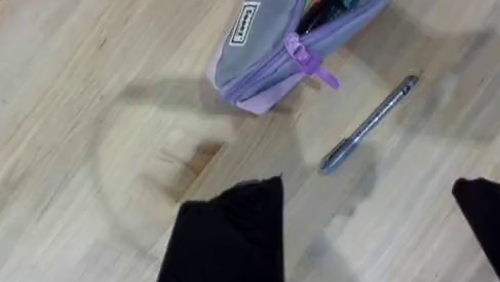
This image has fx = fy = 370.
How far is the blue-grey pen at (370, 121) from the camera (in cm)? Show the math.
Actual span ≈ 14.3 cm
Endpoints: (321, 171), (416, 76)
Apparent span = √((416 − 321)² + (171 − 76)²) = 134 px
Depth = focal length × actual span / apparent span = 370 × 14.3 / 134 = 39.5 cm
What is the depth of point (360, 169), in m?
0.41
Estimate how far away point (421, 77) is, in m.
0.41
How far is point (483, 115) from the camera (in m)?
0.43
